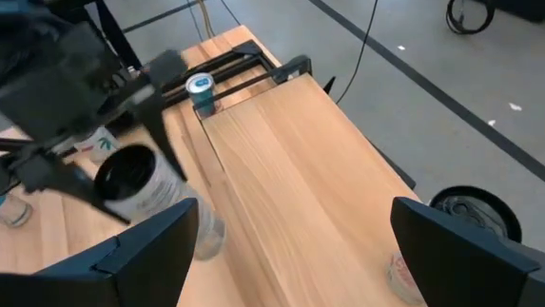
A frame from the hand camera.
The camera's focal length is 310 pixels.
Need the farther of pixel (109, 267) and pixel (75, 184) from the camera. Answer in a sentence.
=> I think pixel (75, 184).
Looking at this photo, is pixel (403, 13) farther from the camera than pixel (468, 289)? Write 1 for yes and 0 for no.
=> 1
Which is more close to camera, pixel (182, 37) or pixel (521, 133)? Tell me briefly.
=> Pixel (521, 133), I think.
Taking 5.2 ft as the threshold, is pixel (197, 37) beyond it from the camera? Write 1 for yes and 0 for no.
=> 1
